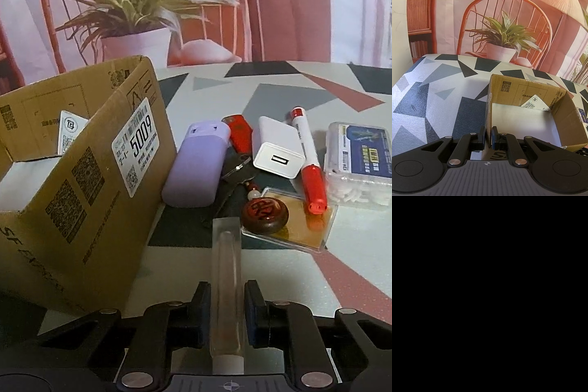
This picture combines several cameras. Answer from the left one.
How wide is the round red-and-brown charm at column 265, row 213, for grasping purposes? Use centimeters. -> approximately 3.1cm
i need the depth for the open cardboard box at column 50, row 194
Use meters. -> approximately 0.109m
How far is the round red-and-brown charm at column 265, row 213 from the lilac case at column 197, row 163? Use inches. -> approximately 2.9in
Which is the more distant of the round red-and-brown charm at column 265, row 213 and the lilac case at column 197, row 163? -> the lilac case
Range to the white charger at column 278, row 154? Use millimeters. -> approximately 226mm
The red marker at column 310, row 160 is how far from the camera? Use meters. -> approximately 0.229m
